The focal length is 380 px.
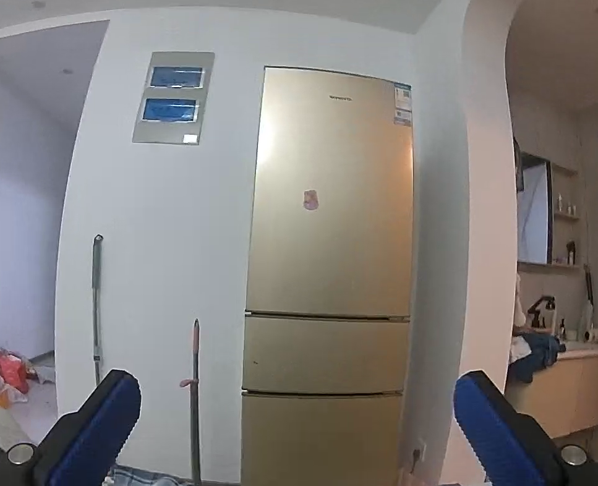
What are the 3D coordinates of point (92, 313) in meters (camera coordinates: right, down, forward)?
(-0.943, 0.313, 1.532)

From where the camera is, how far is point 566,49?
143.8 centimetres

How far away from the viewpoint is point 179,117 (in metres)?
1.66

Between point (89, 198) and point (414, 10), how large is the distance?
1.87 meters

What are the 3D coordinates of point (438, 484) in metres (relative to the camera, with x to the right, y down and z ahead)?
(0.559, 0.953, 1.217)

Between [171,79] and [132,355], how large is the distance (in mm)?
1322

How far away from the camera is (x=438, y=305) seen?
58.73 inches

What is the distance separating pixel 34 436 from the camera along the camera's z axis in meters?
1.63

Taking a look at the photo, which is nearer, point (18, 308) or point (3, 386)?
point (3, 386)

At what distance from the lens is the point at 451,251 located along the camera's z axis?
143.4cm

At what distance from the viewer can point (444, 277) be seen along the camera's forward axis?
1469mm

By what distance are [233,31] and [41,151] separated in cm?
237.8

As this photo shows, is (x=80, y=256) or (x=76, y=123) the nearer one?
(x=80, y=256)

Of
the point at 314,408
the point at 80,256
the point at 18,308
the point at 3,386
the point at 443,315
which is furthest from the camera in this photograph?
the point at 18,308

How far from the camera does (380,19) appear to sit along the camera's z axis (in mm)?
1776

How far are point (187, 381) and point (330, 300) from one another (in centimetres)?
56.6

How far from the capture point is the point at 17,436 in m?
0.33

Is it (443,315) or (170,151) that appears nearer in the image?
(443,315)

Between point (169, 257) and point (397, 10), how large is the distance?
1.68m

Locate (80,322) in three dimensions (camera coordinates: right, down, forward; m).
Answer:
(-1.009, 0.355, 1.521)

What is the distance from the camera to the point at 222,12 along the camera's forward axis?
174.4cm

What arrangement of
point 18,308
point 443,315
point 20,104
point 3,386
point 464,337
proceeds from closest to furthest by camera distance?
point 464,337
point 443,315
point 3,386
point 20,104
point 18,308

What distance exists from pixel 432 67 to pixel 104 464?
196.3 cm
